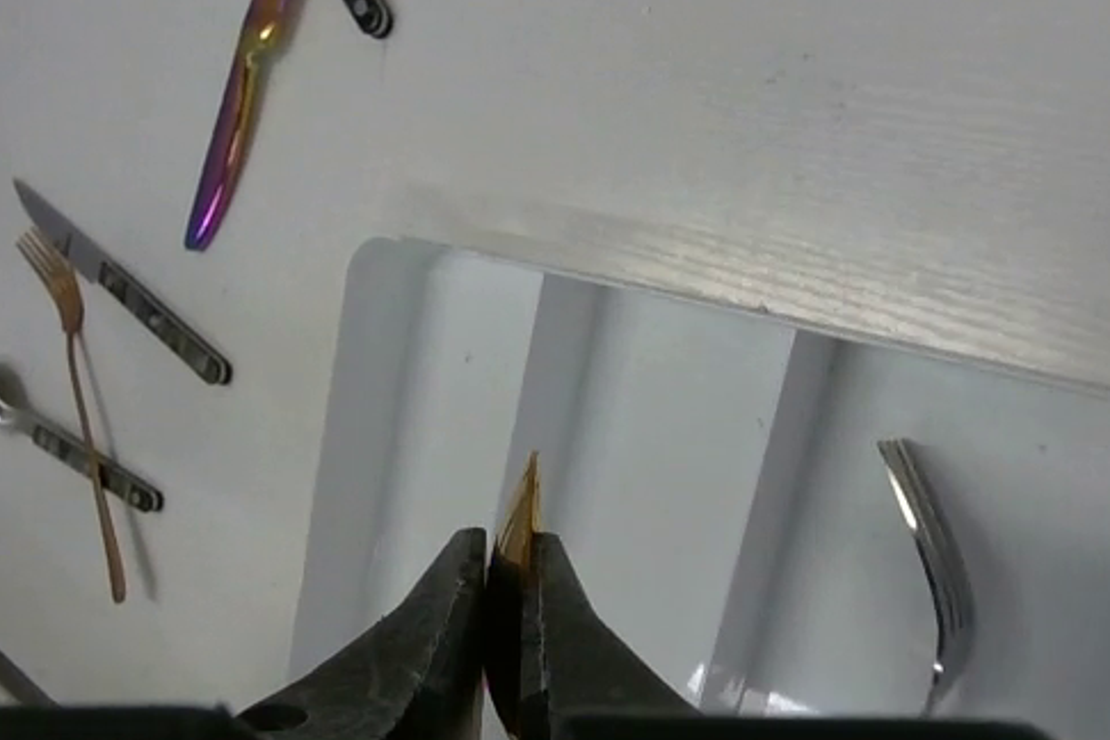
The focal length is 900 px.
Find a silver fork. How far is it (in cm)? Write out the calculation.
Location: (928, 549)
Edges: (910, 442), (955, 677)
Apparent size = sqrt((955 - 910)**2 + (677 - 442)**2) = 239 px
Actual size ~ 6.2 cm
Distance = focal length * actual size / apparent size = 900 * 6.2 / 239 = 23.3 cm
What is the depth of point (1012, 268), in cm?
22.2
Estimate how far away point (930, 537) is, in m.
0.233
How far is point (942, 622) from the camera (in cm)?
23.2
